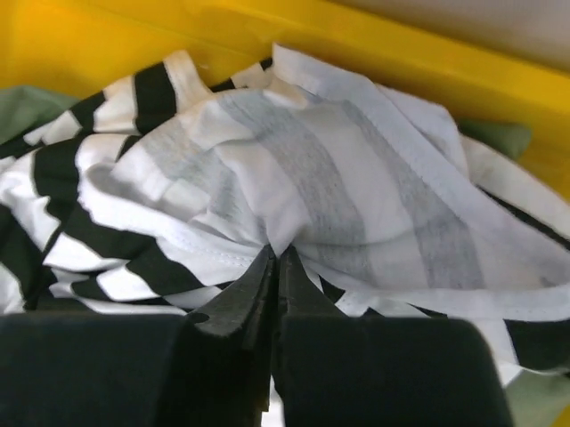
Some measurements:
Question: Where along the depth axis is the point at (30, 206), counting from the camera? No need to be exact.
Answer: I'd say 0.16 m.

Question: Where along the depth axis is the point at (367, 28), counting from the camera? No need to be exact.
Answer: I'd say 0.12 m.

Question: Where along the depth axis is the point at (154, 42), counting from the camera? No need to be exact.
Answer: I'd say 0.18 m.

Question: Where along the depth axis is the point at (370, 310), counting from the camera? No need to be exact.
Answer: I'd say 0.14 m.

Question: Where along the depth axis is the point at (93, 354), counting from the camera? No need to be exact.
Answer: I'd say 0.03 m.

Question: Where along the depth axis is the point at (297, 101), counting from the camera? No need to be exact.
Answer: I'd say 0.14 m.

